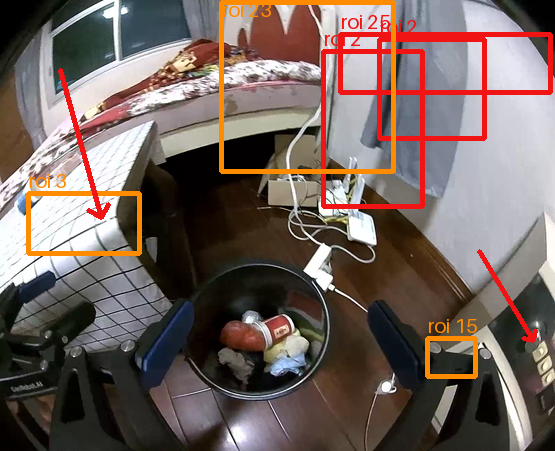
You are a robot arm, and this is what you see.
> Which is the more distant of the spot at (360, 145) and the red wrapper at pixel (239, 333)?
spot at (360, 145)
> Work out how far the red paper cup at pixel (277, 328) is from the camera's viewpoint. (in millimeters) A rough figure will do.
427
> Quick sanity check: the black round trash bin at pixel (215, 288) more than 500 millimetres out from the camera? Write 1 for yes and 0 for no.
0
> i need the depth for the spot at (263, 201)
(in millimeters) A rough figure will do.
901
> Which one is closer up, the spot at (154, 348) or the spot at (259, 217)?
spot at (154, 348)
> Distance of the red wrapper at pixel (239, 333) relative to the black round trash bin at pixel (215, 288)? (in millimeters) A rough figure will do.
118
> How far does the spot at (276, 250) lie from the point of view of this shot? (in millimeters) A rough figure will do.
718
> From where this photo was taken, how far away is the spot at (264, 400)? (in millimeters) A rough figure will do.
223
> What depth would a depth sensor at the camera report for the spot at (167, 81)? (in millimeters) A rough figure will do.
1027
